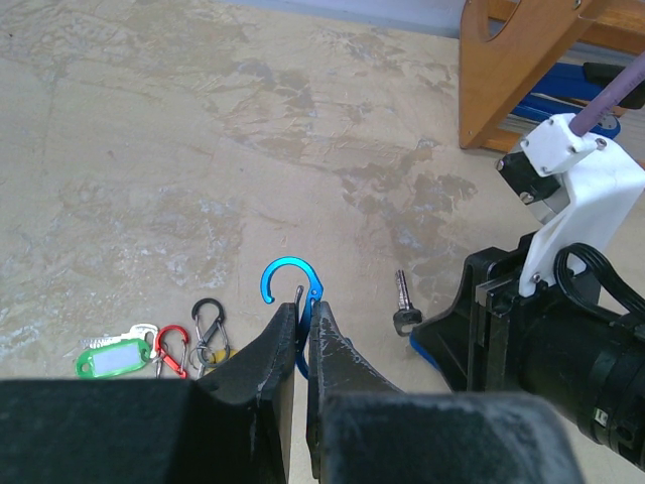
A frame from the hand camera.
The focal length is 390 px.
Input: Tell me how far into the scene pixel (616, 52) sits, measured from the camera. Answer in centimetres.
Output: 45.0 cm
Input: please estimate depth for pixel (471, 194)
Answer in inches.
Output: 14.2 in
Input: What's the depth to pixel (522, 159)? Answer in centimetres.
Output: 17.4 cm
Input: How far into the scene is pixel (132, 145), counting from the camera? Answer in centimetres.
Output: 32.6 cm
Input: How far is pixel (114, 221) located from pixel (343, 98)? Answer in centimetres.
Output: 23.0 cm
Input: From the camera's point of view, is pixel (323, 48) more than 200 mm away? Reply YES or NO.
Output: YES
